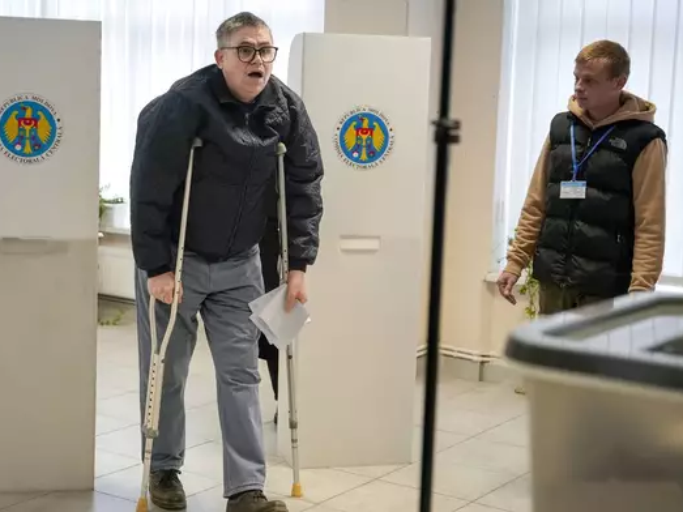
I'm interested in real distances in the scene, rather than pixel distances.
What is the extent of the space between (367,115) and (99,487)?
1.51m

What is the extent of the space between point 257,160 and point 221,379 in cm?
65

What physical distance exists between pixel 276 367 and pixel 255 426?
1047 millimetres

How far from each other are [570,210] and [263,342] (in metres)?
1.42

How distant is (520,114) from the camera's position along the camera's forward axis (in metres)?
4.96

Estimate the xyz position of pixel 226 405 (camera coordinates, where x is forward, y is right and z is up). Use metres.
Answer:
(3.08, -0.33, -0.44)

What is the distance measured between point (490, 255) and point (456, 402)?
80 centimetres

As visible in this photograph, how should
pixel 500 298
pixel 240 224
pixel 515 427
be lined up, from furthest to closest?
pixel 500 298
pixel 515 427
pixel 240 224

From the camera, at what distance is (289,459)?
3.76 metres

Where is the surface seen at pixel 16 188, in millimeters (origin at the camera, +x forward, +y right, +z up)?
(3173, -976, 202)

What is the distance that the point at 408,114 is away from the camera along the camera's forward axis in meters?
3.63

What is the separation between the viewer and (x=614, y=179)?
3115mm

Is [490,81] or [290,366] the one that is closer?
[290,366]

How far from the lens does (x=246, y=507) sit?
3061mm

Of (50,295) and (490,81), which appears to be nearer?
(50,295)

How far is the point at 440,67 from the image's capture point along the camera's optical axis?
1033 millimetres

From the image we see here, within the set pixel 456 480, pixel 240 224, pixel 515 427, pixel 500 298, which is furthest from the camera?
pixel 500 298

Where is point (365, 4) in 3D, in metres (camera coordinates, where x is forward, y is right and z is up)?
(4.93, 0.11, 1.17)

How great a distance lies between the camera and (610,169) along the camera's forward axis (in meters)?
3.12

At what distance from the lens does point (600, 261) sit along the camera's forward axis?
10.3 feet

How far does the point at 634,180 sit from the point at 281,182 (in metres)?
1.04

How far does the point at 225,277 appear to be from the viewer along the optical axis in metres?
3.09

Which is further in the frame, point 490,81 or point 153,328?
point 490,81
